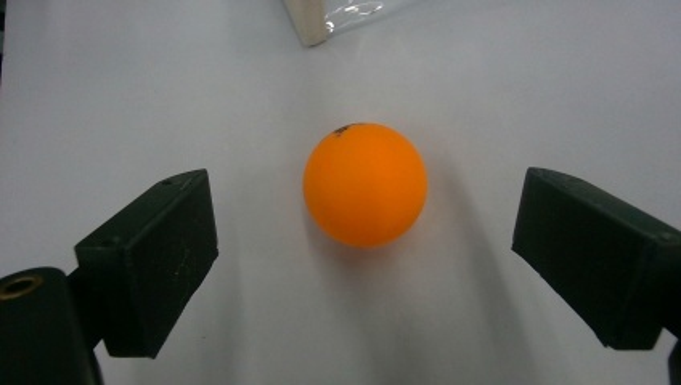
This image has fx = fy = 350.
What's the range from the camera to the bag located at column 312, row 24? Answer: Estimated at 5.9 in.
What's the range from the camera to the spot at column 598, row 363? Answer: Estimated at 4.2 in.
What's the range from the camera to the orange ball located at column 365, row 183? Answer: Estimated at 3.9 in.
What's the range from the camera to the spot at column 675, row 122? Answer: Estimated at 5.0 in.
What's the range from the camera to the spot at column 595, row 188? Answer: Estimated at 3.1 in.
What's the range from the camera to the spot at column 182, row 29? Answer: Estimated at 7.0 in.
